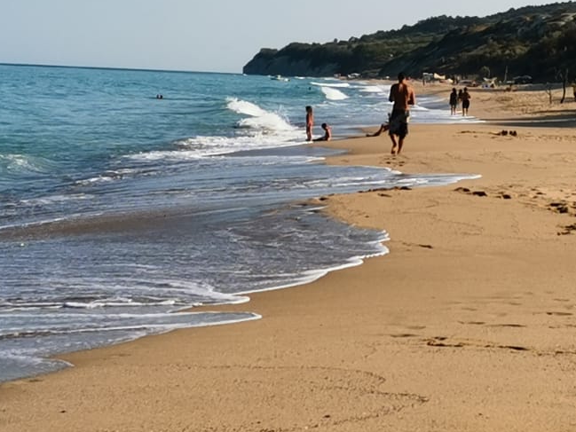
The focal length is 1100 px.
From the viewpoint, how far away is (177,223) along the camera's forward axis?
13538mm

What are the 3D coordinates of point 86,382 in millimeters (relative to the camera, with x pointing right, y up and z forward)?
(-1083, -910, 6135)

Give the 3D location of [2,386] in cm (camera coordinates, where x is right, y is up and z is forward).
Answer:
(-154, -93, 620)

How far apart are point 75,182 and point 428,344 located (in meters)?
15.0

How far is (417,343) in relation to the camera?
21.9ft

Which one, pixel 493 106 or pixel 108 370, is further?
pixel 493 106

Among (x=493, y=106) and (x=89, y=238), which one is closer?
(x=89, y=238)

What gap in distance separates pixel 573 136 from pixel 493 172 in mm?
11915

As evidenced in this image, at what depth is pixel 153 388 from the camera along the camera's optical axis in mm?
5871

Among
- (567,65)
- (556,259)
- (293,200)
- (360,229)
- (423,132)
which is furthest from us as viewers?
(567,65)

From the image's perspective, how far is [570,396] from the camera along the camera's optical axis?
520cm

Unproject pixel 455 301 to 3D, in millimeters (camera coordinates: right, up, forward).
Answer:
(1252, -636, 8114)

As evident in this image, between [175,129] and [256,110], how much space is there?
13.1 m

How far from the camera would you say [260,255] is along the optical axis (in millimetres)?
10990

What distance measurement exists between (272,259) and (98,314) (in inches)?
107

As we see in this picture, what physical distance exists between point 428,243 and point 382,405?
5958mm

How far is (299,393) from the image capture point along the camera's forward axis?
5534 mm

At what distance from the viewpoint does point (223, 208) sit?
15.0m

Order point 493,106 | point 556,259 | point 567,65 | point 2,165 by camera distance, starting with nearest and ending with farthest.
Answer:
1. point 556,259
2. point 2,165
3. point 493,106
4. point 567,65

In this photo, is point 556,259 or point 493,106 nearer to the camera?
point 556,259

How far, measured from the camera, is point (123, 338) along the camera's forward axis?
7395mm

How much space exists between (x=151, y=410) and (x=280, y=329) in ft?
6.87

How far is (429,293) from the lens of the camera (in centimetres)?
849
